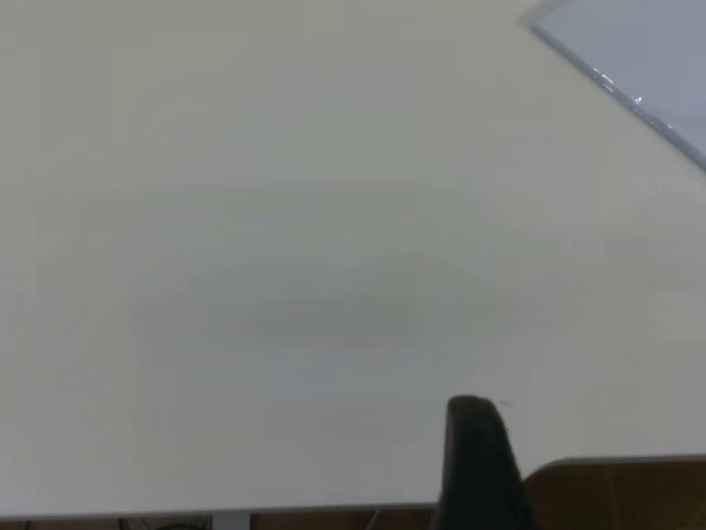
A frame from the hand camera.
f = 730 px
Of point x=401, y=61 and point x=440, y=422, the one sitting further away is point x=401, y=61.
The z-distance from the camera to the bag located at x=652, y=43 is 0.621 meters.
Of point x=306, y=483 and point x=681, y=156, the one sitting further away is point x=681, y=156.
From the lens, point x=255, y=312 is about 0.515 meters away.
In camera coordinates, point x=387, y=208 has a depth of 0.553 meters.
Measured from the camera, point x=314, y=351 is 0.501 meters away.
